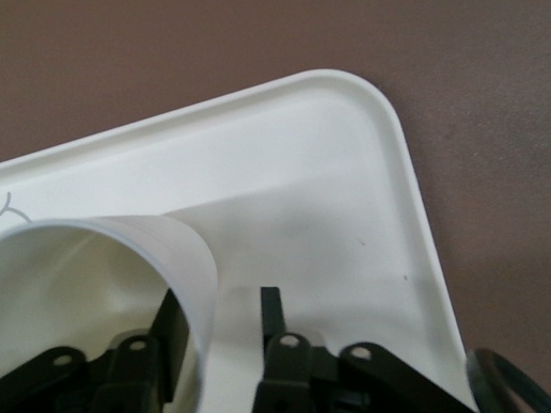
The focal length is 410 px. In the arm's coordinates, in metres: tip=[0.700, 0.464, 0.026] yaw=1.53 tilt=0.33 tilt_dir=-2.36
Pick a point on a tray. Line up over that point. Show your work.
Tray: pixel (287, 172)
Going straight down, the gripper lands at: (222, 308)
Offset right in the image: about 0.024 m
Offset up in the image: about 0.056 m
Image right, in the arm's axes = (cos(yaw), sin(yaw)) = (cos(1.53), sin(1.53)) = (0.041, 0.999)
Image up, in the arm's axes = (-sin(yaw), cos(yaw)) = (-0.999, 0.041)
Move = offset right * image right + offset up * image up = 0.024 * (0.041, 0.999) + 0.056 * (-0.999, 0.041) = (-0.055, 0.026) m
New position = tip + move = (0.700, 0.464) + (-0.055, 0.026) = (0.645, 0.490) m
Length of the move = sqrt((-0.055)^2 + 0.026^2) = 0.061 m
Lined up before moving (within 0.02 m)? 0.061 >= 0.02, so no
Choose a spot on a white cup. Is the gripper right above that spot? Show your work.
White cup: pixel (62, 282)
Going straight down, the gripper lands at: (222, 308)
Offset right in the image: about -0.065 m
Offset up in the image: about 0.010 m
Image right, in the arm's axes = (cos(yaw), sin(yaw)) = (cos(1.53), sin(1.53)) = (0.041, 0.999)
Image up, in the arm's axes = (-sin(yaw), cos(yaw)) = (-0.999, 0.041)
Move = offset right * image right + offset up * image up = -0.065 * (0.041, 0.999) + 0.010 * (-0.999, 0.041) = (-0.013, -0.065) m
New position = tip + move = (0.700, 0.464) + (-0.013, -0.065) = (0.687, 0.399) m
Length of the move = sqrt((-0.013)^2 + (-0.065)^2) = 0.066 m
Lined up (within 0.02 m)? 0.066 >= 0.02, so no
